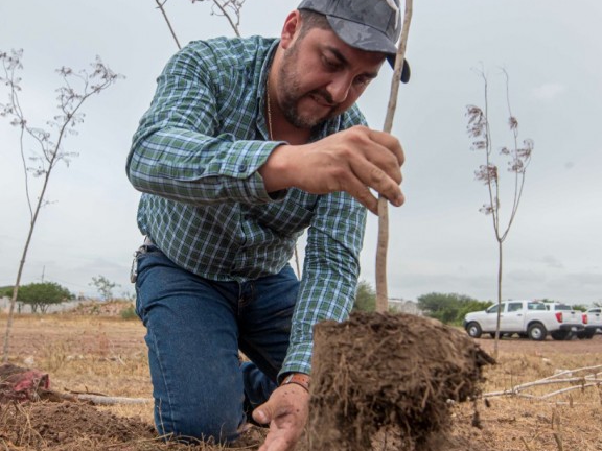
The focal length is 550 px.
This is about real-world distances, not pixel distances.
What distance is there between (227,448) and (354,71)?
1362 millimetres

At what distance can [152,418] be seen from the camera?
285 centimetres

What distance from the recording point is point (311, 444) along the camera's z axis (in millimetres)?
1211

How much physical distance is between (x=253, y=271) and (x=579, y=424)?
1919 mm

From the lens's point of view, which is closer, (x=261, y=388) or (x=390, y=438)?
(x=390, y=438)

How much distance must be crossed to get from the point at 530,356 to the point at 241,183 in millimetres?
8294

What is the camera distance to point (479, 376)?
1164 millimetres

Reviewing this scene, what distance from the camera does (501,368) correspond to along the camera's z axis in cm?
664

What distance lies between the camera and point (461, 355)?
114 centimetres

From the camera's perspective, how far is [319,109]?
1.97 metres

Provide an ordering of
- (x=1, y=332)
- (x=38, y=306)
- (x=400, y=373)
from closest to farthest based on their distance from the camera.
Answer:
(x=400, y=373) → (x=1, y=332) → (x=38, y=306)

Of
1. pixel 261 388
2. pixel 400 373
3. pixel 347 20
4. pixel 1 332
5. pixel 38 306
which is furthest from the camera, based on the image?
pixel 38 306

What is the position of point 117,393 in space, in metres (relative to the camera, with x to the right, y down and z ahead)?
(-1.40, 1.28, 4.17)

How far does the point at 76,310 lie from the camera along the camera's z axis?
1136 inches

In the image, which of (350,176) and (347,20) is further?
(347,20)

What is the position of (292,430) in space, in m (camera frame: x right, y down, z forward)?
(-0.02, 0.56, 1.47)

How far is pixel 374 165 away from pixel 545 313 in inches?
622

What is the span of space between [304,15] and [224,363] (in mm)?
1300

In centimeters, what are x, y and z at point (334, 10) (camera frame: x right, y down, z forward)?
(11, -68, 179)

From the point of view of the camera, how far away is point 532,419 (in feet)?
9.73

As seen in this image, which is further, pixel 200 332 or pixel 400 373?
pixel 200 332

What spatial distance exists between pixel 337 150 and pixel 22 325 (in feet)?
61.9

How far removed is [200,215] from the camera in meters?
2.08
